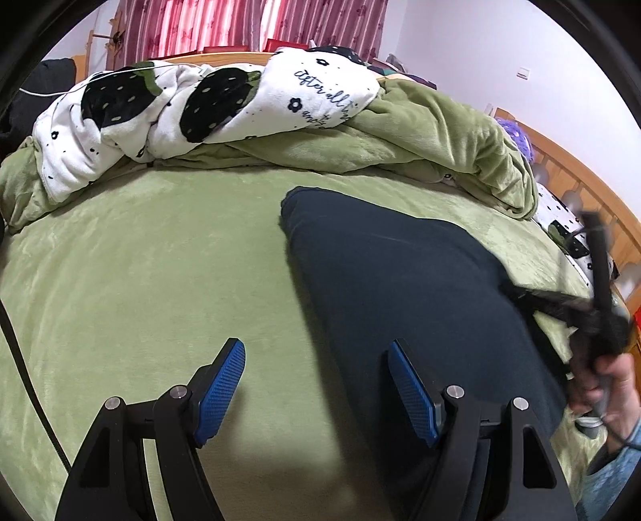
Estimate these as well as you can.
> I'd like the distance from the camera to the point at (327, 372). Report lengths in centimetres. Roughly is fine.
18 centimetres from the camera.
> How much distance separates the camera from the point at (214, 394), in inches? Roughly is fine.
About 3 inches from the camera.
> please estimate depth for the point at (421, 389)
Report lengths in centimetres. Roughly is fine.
Somewhere near 8 centimetres.
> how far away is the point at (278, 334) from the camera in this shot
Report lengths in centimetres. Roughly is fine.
Its depth is about 20 centimetres.
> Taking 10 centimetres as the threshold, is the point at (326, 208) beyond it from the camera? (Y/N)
Y
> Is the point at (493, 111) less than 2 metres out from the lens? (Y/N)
Y
